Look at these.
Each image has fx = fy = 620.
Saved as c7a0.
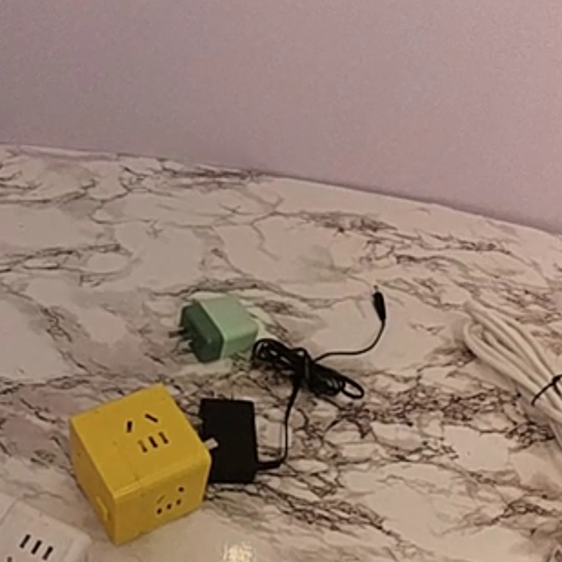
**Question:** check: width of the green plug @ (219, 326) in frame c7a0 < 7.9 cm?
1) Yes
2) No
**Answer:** 1

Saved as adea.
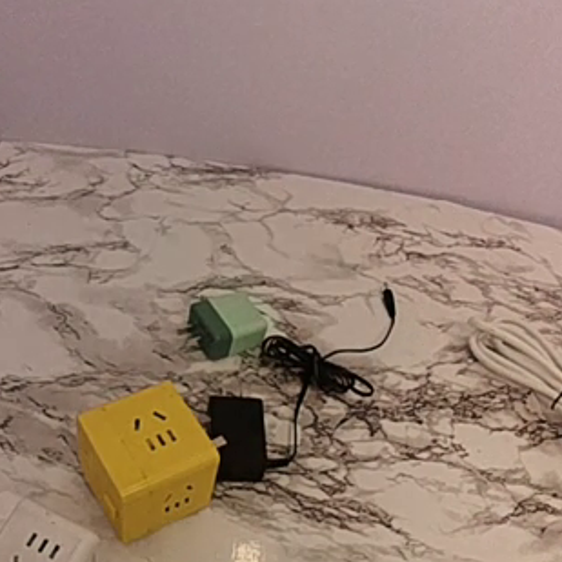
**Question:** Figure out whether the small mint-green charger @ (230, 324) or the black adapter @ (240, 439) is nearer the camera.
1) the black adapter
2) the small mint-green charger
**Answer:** 1

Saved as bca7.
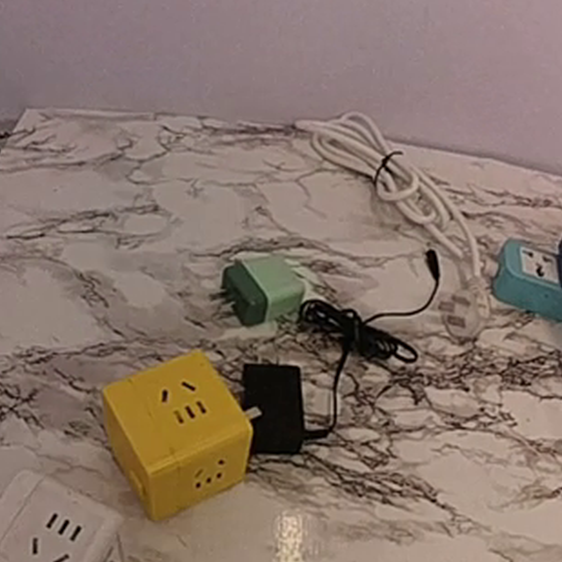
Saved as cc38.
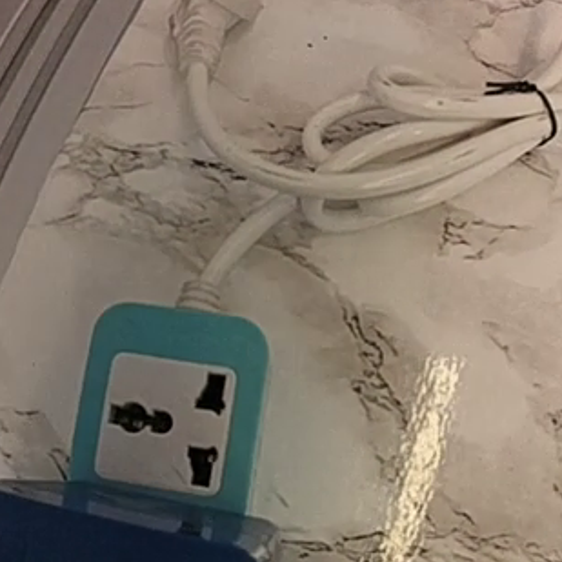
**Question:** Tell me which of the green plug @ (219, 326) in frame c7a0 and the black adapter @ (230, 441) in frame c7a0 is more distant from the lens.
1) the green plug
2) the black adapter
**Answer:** 1

